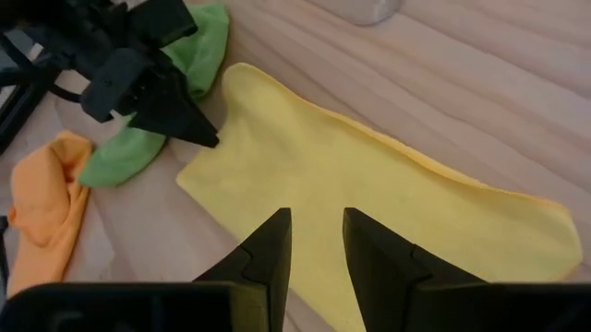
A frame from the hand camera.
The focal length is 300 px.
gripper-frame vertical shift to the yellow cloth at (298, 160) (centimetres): down: 3.5
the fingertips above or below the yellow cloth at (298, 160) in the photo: below
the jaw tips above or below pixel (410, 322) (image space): above
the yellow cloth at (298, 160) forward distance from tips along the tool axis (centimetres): 16.7
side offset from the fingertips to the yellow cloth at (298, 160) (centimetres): left: 0.5
